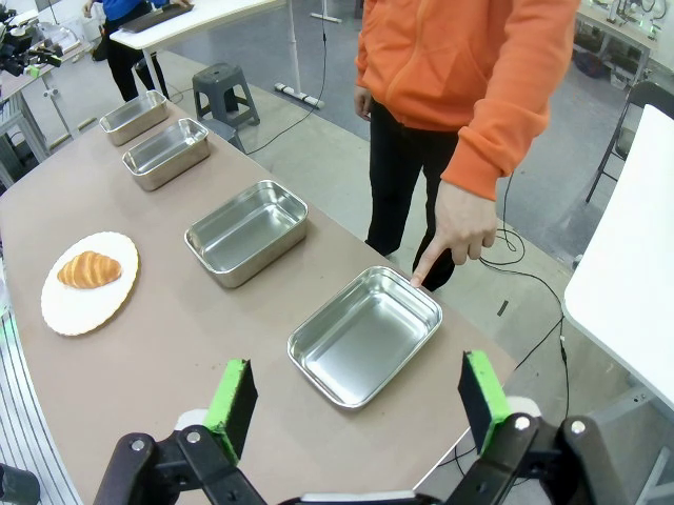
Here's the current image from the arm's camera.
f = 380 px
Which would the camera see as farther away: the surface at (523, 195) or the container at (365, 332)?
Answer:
surface at (523, 195)
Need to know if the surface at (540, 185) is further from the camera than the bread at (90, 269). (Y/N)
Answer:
Y
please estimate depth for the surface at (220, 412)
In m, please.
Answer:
0.111
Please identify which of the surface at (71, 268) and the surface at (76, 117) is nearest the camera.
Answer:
surface at (71, 268)
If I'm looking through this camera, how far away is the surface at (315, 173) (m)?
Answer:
2.090
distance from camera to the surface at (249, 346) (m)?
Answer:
0.512
